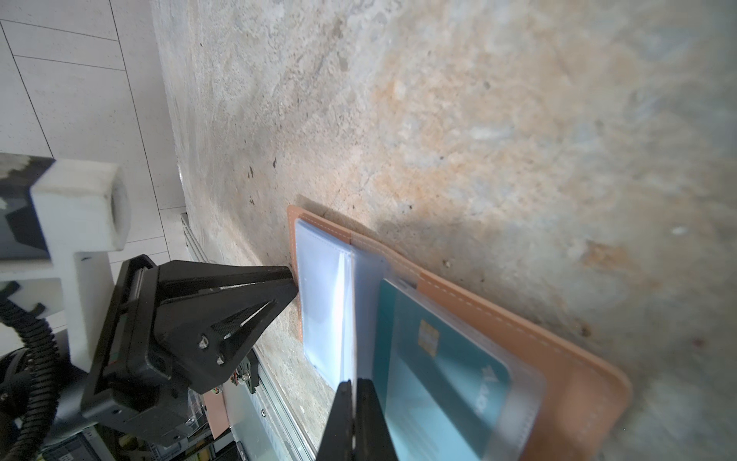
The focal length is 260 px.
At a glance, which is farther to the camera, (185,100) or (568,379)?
(185,100)

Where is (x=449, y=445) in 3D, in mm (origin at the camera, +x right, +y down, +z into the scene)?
(32, 64, 89)

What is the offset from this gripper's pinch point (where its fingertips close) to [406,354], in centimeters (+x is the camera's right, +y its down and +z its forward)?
(1.8, -1.2, 0.2)

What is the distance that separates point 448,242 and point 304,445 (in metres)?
0.28

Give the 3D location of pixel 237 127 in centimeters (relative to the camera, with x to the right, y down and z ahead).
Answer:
(-10.6, -9.6, 22.9)

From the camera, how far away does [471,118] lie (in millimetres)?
80

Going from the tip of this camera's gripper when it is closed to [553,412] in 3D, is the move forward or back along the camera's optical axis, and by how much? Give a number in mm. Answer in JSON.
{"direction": "back", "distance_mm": 24}

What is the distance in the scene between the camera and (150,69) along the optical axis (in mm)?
474

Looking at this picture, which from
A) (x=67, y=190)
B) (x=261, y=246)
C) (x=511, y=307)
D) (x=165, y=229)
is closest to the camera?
(x=511, y=307)

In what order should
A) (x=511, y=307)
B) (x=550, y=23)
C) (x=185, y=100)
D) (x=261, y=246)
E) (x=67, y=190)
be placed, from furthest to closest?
(x=185, y=100), (x=261, y=246), (x=67, y=190), (x=511, y=307), (x=550, y=23)

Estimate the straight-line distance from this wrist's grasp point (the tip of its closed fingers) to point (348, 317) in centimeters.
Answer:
3.0

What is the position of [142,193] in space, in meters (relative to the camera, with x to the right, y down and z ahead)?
(-0.459, -0.102, 0.553)

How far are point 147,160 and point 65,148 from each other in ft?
0.38

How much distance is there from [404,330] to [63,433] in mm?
210

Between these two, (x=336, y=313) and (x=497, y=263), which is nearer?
(x=497, y=263)

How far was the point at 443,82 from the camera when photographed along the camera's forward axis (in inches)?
3.31

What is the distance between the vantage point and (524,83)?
6.8 centimetres

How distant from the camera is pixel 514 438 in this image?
73 mm

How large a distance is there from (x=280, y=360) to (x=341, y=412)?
0.733ft

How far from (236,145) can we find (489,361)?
0.829 feet

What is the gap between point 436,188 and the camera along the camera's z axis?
9.3 cm

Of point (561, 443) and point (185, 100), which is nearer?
point (561, 443)

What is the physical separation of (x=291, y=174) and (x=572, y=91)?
148 mm

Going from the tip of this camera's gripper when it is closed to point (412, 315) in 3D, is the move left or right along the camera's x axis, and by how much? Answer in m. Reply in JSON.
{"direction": "right", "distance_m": 0.019}

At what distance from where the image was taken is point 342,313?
12.1cm

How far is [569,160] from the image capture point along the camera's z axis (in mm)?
64

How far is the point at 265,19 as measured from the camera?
0.515 ft
